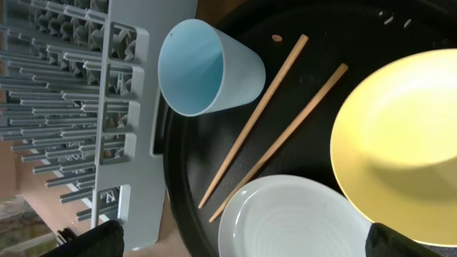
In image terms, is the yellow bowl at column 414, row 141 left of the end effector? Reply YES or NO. NO.
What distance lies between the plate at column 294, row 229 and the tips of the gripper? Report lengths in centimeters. Around 18.8 cm.
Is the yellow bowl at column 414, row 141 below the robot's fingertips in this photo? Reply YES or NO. NO.
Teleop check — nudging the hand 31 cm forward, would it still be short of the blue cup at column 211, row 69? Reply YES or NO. NO.
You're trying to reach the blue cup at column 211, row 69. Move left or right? Left.
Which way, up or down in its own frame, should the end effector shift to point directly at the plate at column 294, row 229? Down.
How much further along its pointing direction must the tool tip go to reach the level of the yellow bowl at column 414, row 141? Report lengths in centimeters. Around 10.9 cm.
